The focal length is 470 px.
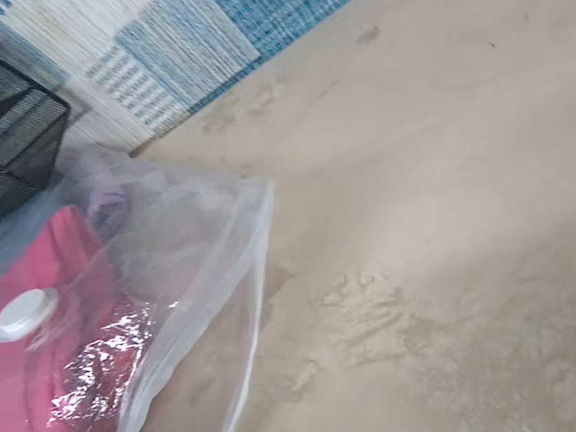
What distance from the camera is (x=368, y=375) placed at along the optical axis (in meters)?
0.256

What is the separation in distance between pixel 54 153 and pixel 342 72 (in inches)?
14.53

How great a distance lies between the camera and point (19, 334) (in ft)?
1.307

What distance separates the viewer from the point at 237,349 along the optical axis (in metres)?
0.345

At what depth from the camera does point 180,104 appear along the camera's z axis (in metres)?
0.642

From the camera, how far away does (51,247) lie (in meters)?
0.481

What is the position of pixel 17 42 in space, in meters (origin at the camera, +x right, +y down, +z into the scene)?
(-0.308, -0.183, 0.611)

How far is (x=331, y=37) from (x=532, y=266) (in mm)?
309

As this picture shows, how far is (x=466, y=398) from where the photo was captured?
21.1cm

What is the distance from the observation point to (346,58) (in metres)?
0.424

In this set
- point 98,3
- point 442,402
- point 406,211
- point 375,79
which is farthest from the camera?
point 98,3

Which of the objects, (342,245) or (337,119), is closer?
(342,245)

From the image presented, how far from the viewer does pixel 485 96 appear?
0.967ft

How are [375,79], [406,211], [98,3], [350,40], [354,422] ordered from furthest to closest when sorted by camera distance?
[98,3] → [350,40] → [375,79] → [406,211] → [354,422]

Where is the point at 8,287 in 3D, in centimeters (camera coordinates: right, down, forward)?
(-26.4, 6.7, 48.6)

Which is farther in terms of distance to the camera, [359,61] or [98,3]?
[98,3]

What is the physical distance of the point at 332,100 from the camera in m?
0.409

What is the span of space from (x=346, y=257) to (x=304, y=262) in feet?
0.125

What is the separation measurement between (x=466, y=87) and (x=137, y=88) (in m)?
0.447

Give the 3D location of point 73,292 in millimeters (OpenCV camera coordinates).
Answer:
(-180, 63, 426)

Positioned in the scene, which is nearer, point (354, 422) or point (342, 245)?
point (354, 422)

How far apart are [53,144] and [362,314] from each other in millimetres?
480

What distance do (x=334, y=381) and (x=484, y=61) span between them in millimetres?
218
